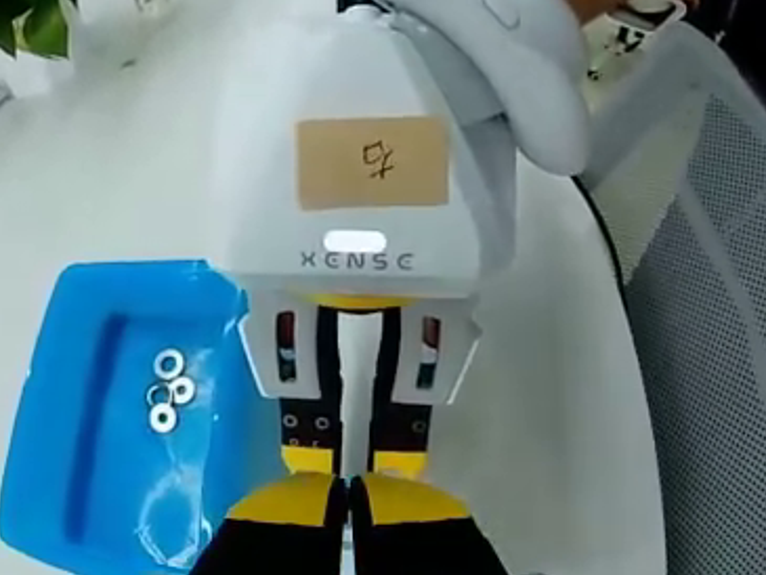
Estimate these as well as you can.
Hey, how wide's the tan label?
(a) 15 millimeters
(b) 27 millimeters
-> a
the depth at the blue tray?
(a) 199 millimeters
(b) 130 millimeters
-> a
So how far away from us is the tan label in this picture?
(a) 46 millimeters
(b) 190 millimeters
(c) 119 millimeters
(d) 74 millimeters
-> d
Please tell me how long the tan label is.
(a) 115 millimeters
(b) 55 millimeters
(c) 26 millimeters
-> c
